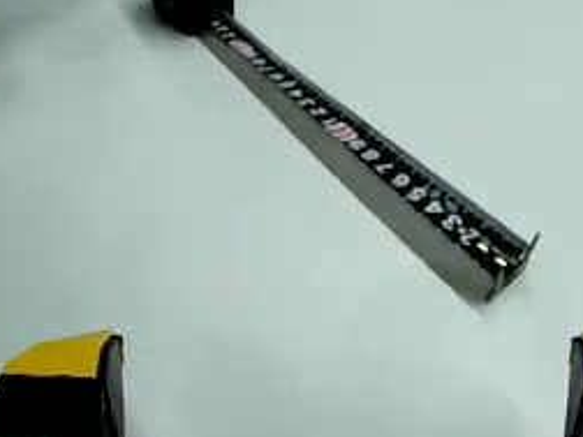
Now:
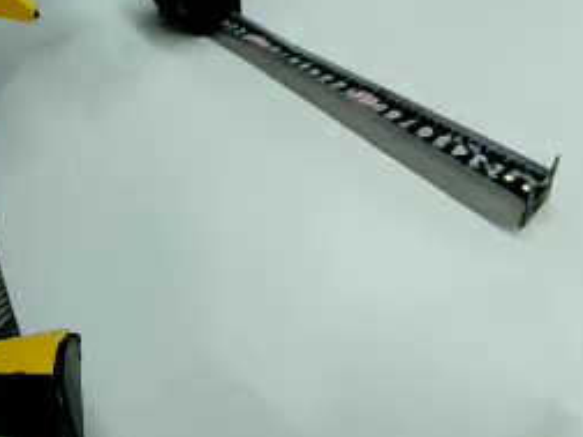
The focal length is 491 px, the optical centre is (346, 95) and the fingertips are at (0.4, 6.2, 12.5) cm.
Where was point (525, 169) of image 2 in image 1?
[501, 240]
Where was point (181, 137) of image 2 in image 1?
[150, 146]
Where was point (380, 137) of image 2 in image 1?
[353, 178]
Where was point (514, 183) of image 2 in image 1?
[486, 255]
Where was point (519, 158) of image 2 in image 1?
[497, 226]
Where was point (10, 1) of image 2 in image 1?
out of view
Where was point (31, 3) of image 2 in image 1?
out of view
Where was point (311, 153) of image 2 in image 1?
[281, 179]
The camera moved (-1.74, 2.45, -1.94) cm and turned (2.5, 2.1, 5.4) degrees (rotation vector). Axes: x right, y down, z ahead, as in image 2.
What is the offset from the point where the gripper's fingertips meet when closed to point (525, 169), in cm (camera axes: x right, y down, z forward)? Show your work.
Same point in image 1: (501, 240)
Lens distortion: significant, but it mostly cancels in the depth
With the camera's turn undone = (501, 240) rotated by (-2.5, -2.1, -5.4) degrees = (497, 247)
Shift in y = 247 − 169 = 78 px
Pixels from centre = 247 − 95 = 152 px
Depth = (focal length × move down − pixels from centre × move ahead) ÷ shift = (491 × 2.45 − 152 × (-1.94)) ÷ 78 = (1202.95 − (-294.88)) ÷ 78 = 1497.83 ÷ 78 = 19.2 cm
Right of the camera ≈ 7.4 cm
Down from the camera ≈ 3.1 cm
Offset = (right, down, depth) − fingertips = (7.4, 3.1, 19.2) − (0.4, 6.2, 12.5) = (7.0, -3.1, 6.7) cm
Between the fingers? no
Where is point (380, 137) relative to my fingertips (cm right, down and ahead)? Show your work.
Same point in image 1: (353, 178)
Lens distortion: small
With the camera's turn undone = (353, 178) rotated by (-2.5, -2.1, -5.4) degrees = (344, 200)
Shift in y = 200 − 137 = 63 px
Pixels from centre = 200 − 95 = 105 px
Depth = (focal length × move down − pixels from centre × move ahead) ÷ shift = (491 × 2.45 − 105 × (-1.94)) ÷ 63 = (1202.95 − (-203.7)) ÷ 63 = 1406.65 ÷ 63 = 22.3 cm
Right of the camera = (x − centre x) × depth ÷ focal length = (380 − 346) × 22.3 ÷ 491 = 1.5 cm
Down from the camera = (y − centre y) × depth ÷ focal length = (137 − 95) × 22.3 ÷ 491 = 1.9 cm
Offset = (right, down, depth) − fingertips = (1.5, 1.9, 22.3) − (0.4, 6.2, 12.5) = (1.1, -4.3, 9.8) cm
Between the fingers? no
